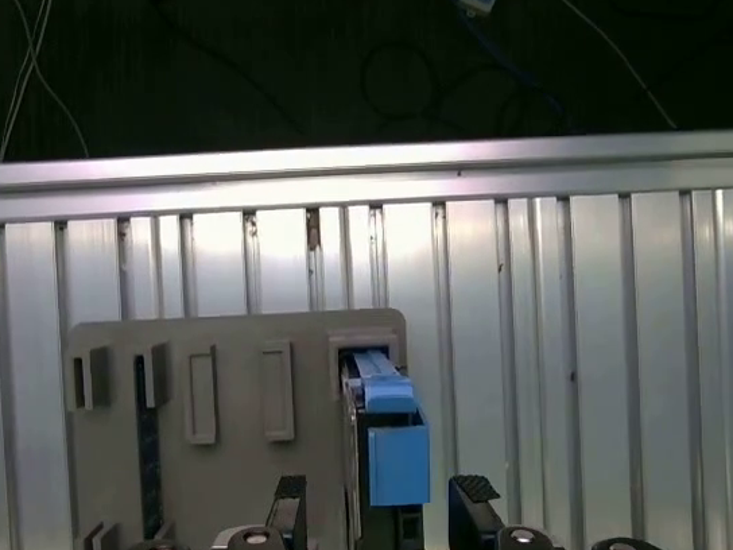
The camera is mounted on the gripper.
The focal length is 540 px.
Quick sanity check: pixel column 640, row 237 more than 0.8 meters out from the camera?
no
Which object, pixel column 515, row 401 or pixel column 227, row 64, has more distance to the camera?
I'd go with pixel column 227, row 64.
Depth order question: does pixel column 255, row 244 come after pixel column 183, row 92 going away from the camera?
no
